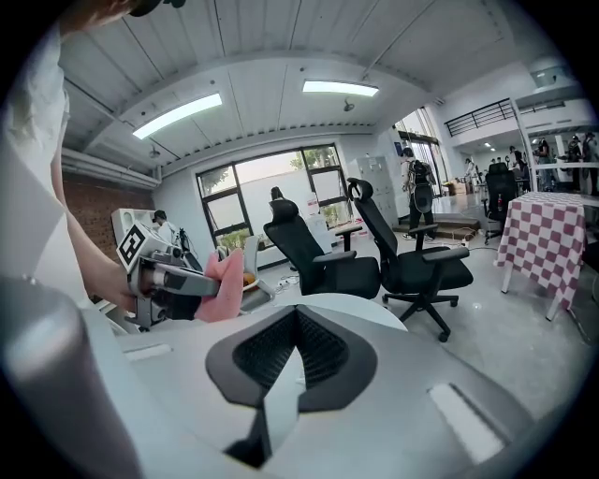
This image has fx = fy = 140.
| pink cloth in view | Yes. |
| farthest of the surface at (x=324, y=181) and the surface at (x=362, y=275) | The surface at (x=324, y=181). |
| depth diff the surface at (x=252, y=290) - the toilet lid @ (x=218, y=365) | Can't see any toilet lid. |
